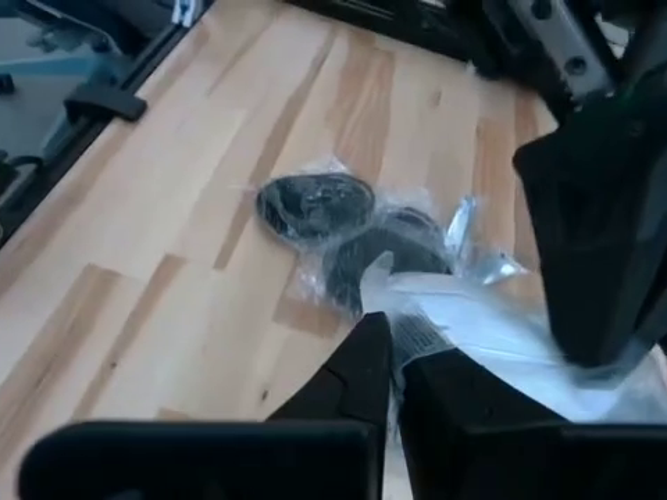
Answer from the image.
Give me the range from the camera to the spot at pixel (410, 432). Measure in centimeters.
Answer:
8 cm
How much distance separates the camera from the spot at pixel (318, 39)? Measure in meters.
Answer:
0.52 m
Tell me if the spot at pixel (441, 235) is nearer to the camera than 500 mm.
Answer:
Yes
